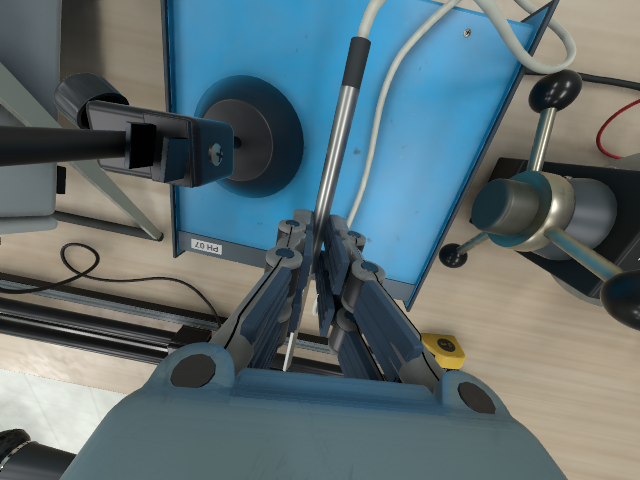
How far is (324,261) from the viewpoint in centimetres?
15.4

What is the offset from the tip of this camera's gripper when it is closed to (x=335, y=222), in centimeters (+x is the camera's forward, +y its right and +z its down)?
(-0.7, 1.3, -2.1)

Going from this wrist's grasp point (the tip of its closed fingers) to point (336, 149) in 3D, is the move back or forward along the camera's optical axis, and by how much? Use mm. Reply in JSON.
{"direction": "back", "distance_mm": 19}

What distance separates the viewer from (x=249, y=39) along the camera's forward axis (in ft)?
0.61

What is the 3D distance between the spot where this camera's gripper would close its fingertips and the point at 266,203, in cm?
11.5

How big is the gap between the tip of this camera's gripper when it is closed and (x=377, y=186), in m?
0.11

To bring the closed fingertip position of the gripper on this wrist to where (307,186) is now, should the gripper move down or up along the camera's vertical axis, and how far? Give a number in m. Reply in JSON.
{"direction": "up", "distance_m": 0.063}

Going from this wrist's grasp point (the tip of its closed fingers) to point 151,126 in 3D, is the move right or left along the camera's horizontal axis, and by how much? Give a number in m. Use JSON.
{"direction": "left", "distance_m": 0.059}

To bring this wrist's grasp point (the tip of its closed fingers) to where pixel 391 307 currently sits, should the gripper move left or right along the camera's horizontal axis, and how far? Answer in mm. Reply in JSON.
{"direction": "right", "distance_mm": 28}

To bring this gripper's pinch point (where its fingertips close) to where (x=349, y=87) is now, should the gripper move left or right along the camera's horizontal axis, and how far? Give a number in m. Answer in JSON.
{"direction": "right", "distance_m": 0.018}

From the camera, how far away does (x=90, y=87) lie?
0.315ft

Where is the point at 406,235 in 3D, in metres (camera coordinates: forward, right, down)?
(0.240, 0.090, -0.005)

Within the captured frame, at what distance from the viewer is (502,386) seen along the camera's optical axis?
471 millimetres

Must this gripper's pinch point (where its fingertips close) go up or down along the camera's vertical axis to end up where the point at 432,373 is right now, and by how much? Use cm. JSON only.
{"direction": "down", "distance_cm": 2.7}

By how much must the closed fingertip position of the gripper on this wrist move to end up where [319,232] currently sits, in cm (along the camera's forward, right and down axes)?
(0.2, 0.3, -1.5)

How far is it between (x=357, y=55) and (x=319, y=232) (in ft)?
0.31

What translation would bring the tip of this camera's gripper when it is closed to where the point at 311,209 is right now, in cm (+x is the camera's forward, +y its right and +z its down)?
(8.9, -0.5, -4.2)

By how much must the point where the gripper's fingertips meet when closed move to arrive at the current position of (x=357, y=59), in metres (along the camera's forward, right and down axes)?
(-0.037, 0.022, -0.098)
